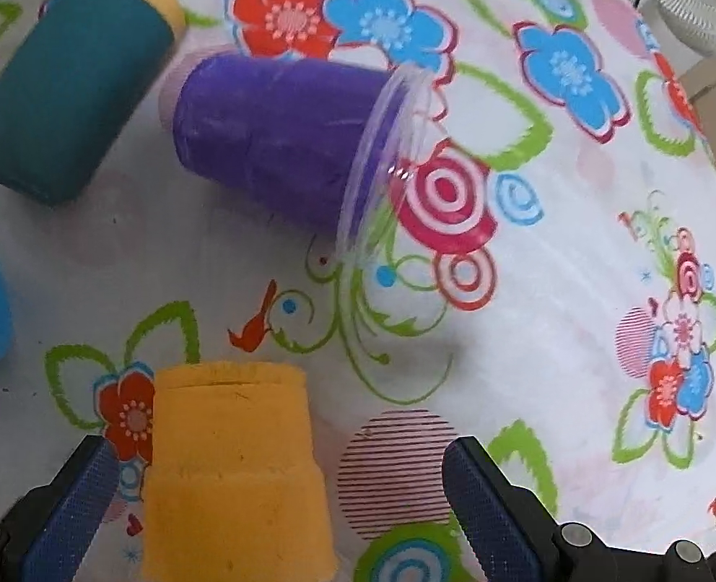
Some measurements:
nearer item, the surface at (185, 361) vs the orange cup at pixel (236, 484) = The orange cup at pixel (236, 484).
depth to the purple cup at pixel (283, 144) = 130 mm.
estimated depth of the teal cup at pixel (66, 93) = 136 mm.
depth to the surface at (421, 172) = 198 mm.
